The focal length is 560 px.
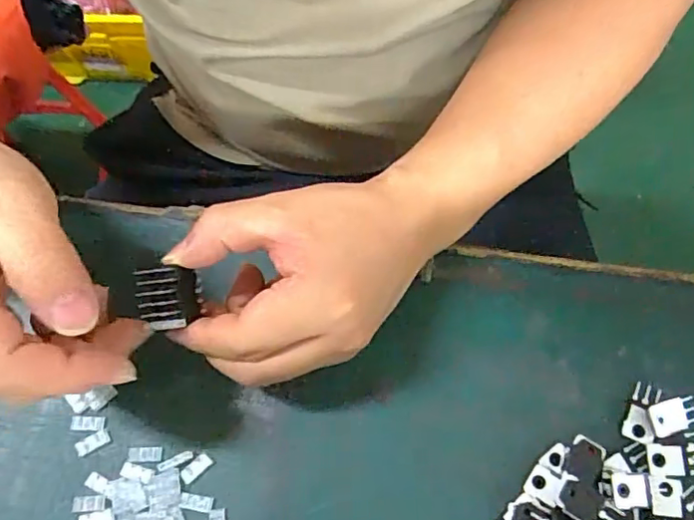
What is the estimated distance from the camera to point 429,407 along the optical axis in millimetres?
291

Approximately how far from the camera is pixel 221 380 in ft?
0.985

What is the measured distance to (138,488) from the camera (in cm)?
28.3

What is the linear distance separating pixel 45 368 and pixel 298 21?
24.0cm

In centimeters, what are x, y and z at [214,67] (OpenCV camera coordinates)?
(-8.3, -12.2, 36.0)

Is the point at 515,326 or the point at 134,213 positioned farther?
the point at 134,213

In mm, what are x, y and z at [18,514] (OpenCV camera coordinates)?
(-161, 125, 286)

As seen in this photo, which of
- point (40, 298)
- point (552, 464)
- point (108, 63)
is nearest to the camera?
point (40, 298)

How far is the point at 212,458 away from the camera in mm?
288

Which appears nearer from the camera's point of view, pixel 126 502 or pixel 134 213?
pixel 126 502

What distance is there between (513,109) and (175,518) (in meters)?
0.268

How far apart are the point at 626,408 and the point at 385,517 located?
13.7cm

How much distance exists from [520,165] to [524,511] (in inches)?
6.98

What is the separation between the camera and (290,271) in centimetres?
24.0

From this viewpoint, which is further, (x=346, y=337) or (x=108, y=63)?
(x=108, y=63)

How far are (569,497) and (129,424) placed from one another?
0.223 m

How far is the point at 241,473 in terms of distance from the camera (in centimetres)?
28.6

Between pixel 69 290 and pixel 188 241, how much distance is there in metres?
0.054

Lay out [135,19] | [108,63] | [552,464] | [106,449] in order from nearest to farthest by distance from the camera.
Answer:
[552,464]
[106,449]
[135,19]
[108,63]

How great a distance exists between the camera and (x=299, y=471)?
287 millimetres

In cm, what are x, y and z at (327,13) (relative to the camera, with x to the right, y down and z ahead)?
(-1.1, -14.8, 33.6)

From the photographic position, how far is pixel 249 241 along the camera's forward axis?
9.99 inches

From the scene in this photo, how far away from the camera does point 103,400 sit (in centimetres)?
30.2
